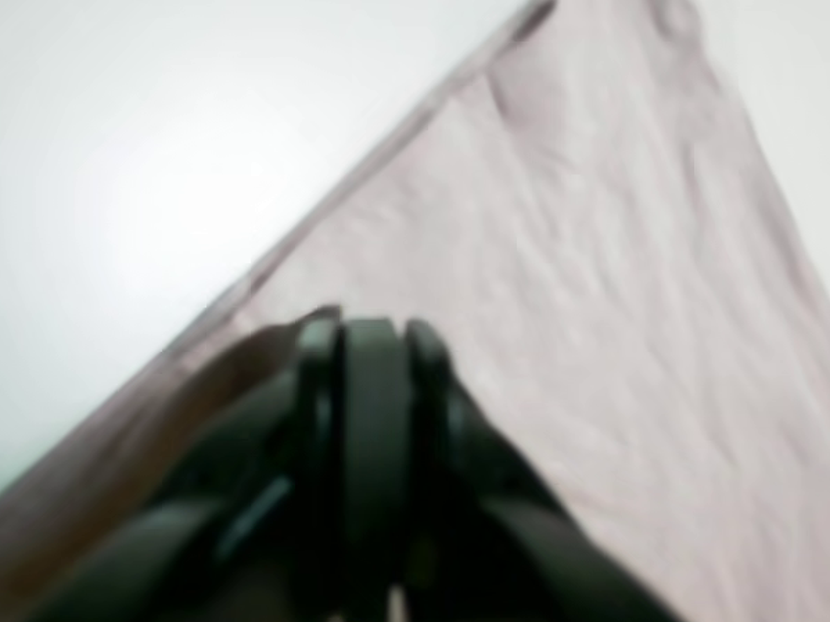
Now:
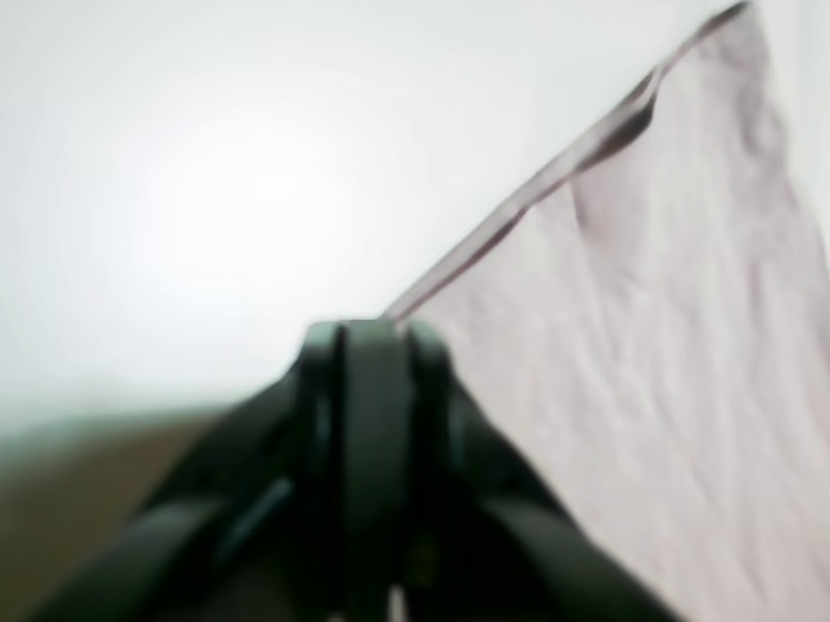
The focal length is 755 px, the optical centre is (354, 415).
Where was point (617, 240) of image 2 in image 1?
[539, 123]
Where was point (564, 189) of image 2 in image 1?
[480, 79]
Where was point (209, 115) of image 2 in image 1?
[124, 26]
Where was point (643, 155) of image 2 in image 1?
[554, 41]
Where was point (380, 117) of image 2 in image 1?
[290, 21]
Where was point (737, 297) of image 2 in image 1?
[671, 176]
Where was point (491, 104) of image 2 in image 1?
[398, 5]
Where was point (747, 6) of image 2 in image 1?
out of view
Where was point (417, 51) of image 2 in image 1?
out of view
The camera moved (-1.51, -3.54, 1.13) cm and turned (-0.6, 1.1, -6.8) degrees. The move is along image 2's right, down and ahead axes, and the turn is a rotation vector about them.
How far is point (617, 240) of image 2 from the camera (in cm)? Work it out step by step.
Match in image 1: (539, 123)
Lens distortion: small
Corrected for the turn = (539, 123) rotated by (0.6, -1.1, 6.8) degrees = (558, 138)
Disparity in y = 138 - 240 = -102 px
Pixels from centre = 138 - 415 = -277 px
Depth = (focal length * move down - pixels from centre * move ahead) / disparity = (755 * (-3.54) - (-277) * 1.13) / (-102) = (-2672.7 - (-313.01)) / (-102) = -2359.69 / (-102) = 23.1 cm
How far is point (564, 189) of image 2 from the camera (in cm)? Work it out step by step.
Match in image 1: (480, 79)
Lens distortion: small
Corrected for the turn = (480, 79) rotated by (0.6, -1.1, 6.8) degrees = (505, 87)
Disparity in y = 87 - 189 = -102 px
Pixels from centre = 87 - 415 = -328 px
Depth = (focal length * move down - pixels from centre * move ahead) / disparity = (755 * (-3.54) - (-328) * 1.13) / (-102) = (-2672.7 - (-370.64)) / (-102) = -2302.06 / (-102) = 22.6 cm
